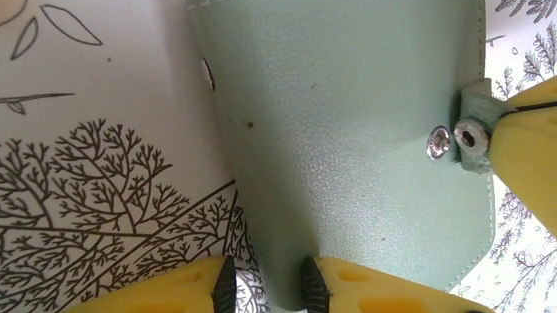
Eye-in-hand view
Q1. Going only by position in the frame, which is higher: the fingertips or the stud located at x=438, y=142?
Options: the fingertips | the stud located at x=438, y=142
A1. the stud located at x=438, y=142

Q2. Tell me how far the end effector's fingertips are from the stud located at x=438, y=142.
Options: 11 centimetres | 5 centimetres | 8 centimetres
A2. 5 centimetres

